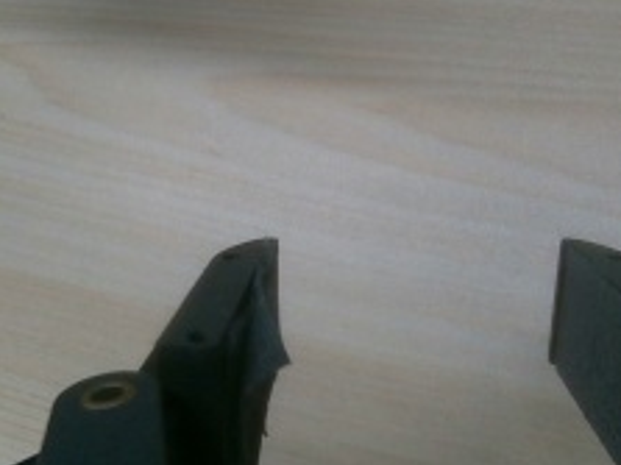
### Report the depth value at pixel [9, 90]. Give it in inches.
8.0 in

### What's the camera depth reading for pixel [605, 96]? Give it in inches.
5.9 in

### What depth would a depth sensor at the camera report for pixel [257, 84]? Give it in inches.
7.0 in

